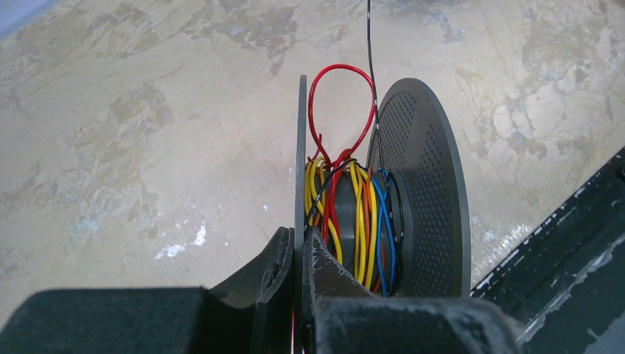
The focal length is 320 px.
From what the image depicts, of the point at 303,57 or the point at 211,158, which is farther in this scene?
the point at 303,57

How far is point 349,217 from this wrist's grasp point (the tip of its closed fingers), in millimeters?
38

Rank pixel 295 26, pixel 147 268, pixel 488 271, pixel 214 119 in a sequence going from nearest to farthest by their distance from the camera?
pixel 488 271 → pixel 147 268 → pixel 214 119 → pixel 295 26

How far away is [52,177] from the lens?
420mm

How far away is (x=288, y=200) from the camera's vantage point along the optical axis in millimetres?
391

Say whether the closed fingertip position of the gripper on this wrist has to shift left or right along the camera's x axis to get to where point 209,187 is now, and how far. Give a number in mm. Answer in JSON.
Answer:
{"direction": "left", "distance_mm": 129}

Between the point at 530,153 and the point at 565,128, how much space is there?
0.187 ft

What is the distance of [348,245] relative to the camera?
173mm

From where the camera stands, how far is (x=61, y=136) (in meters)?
0.435

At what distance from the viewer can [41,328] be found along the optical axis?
32mm

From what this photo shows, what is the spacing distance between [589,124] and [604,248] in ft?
0.500

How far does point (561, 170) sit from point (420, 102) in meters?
0.319

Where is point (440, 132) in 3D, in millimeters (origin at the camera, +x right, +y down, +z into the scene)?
(58, -22, 148)

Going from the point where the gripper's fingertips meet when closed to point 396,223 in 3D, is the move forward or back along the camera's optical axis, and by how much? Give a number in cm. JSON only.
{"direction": "forward", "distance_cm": 2.6}

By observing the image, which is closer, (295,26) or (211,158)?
(211,158)

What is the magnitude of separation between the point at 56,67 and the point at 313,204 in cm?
51.5

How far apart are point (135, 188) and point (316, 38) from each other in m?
0.317

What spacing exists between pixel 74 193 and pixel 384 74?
0.440 metres

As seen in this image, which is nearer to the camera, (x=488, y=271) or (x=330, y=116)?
(x=488, y=271)

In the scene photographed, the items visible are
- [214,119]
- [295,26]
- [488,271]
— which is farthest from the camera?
[295,26]

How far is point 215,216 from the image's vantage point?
1.288 ft

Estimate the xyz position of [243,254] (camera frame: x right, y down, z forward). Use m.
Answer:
(-0.088, 0.089, 0.379)

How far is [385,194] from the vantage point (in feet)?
0.590

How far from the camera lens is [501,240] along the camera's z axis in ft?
1.191

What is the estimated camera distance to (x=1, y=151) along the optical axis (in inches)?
17.12

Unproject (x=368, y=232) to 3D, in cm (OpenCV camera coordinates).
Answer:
(2.8, 2.8, 17.2)

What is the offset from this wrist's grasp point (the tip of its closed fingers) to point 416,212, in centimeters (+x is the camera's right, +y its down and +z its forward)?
(5.9, -0.8, 1.7)
